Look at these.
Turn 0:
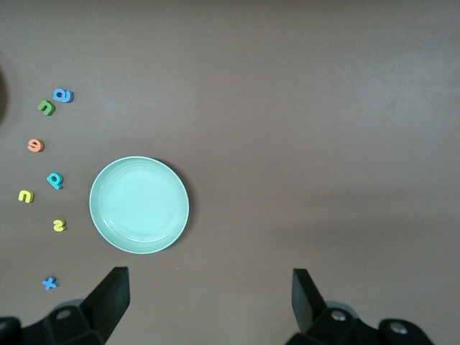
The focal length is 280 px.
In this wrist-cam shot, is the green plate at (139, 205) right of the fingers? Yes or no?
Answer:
no
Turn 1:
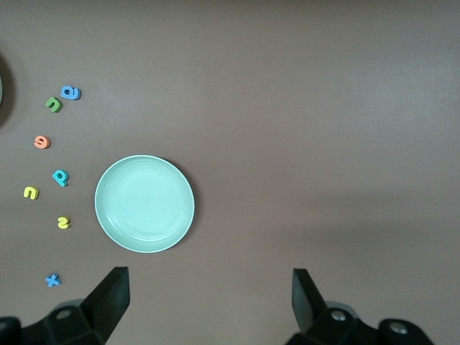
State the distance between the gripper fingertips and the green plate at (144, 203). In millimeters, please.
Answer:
about 440 millimetres
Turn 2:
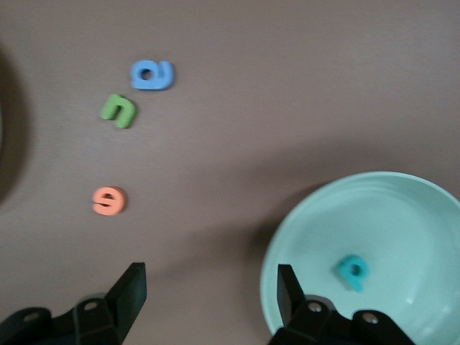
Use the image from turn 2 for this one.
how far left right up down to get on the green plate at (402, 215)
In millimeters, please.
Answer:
right by 169 millimetres / up by 10 millimetres
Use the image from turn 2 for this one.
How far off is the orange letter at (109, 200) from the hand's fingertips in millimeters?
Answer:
about 132 millimetres
